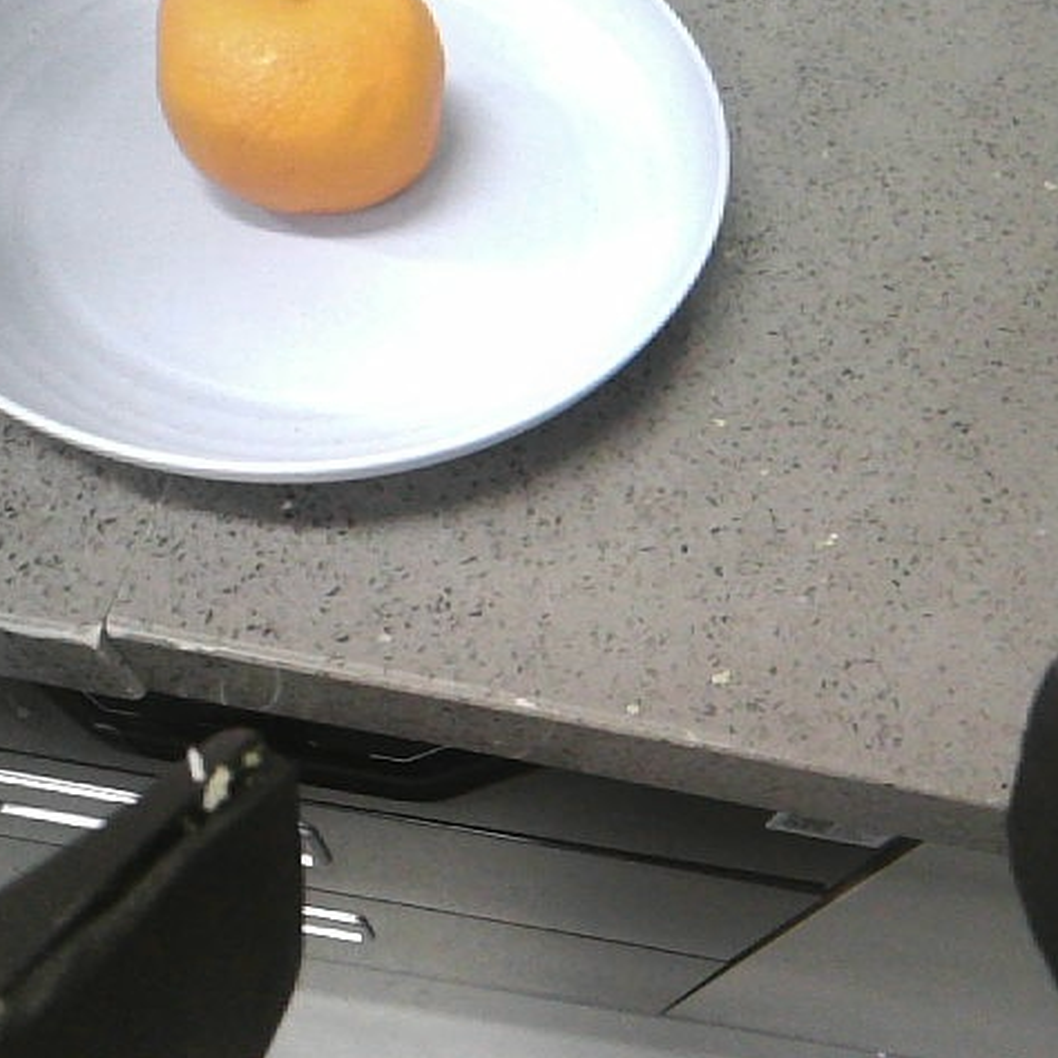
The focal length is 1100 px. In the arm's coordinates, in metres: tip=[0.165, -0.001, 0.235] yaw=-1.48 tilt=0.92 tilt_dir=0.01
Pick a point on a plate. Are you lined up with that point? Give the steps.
Plate: at (175, 326)
Where the gripper would land if lowered vertically: (592, 990)
Gap right in the image ≈ -0.110 m
Gap up in the image ≈ 0.159 m
Image right, in the arm's axes = (cos(yaw), sin(yaw)) = (cos(-1.48), sin(-1.48)) = (0.091, -0.996)
Image up, in the arm's axes = (-sin(yaw), cos(yaw)) = (0.996, 0.091)
Move = gap right · image right + gap up · image up = -0.110 · (0.091, -0.996) + 0.159 · (0.996, 0.091) = (0.148, 0.124) m
Target = tip + move = (0.165, -0.001) + (0.148, 0.124) = (0.313, 0.123) m
Length of the move = √(0.148² + 0.124²) = 0.193 m
Lined up (within 0.02 m)? 0.193 ≥ 0.02, so no
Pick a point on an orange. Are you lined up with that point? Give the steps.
Orange: at (300, 97)
Where the gripper would land if lowered vertically: (592, 990)
Gap right in the image ≈ -0.074 m
Gap up in the image ≈ 0.190 m
Image right, in the arm's axes = (cos(yaw), sin(yaw)) = (cos(-1.48), sin(-1.48)) = (0.091, -0.996)
Image up, in the arm's axes = (-sin(yaw), cos(yaw)) = (0.996, 0.091)
Move = gap right · image right + gap up · image up = -0.074 · (0.091, -0.996) + 0.190 · (0.996, 0.091) = (0.183, 0.091) m
Target = tip + move = (0.165, -0.001) + (0.183, 0.091) = (0.348, 0.090) m
Length of the move = √(0.183² + 0.091²) = 0.204 m
Lined up (within 0.02 m)? 0.204 ≥ 0.02, so no
